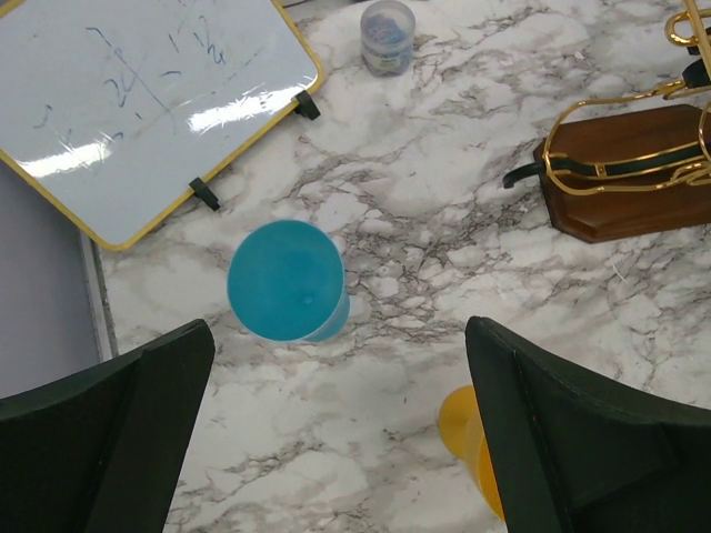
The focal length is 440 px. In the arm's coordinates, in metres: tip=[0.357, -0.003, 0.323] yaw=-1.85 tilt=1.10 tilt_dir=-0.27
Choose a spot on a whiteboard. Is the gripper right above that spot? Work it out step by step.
Whiteboard: at (131, 99)
Spot straight below the gripper: (354, 358)
Gap right in the image ~ -0.212 m
Gap up in the image ~ 0.242 m
Image right, in the arm's axes = (cos(yaw), sin(yaw)) = (cos(-1.85), sin(-1.85)) = (-0.276, -0.961)
Image up, in the arm's axes = (-sin(yaw), cos(yaw)) = (0.961, -0.276)
Move = gap right * image right + gap up * image up = -0.212 * (-0.276, -0.961) + 0.242 * (0.961, -0.276) = (0.291, 0.137) m
Goal = tip + move = (0.357, -0.003) + (0.291, 0.137) = (0.648, 0.134) m
Length of the move = sqrt(0.291**2 + 0.137**2) = 0.322 m
Lined up (within 0.02 m)? 0.322 >= 0.02, so no
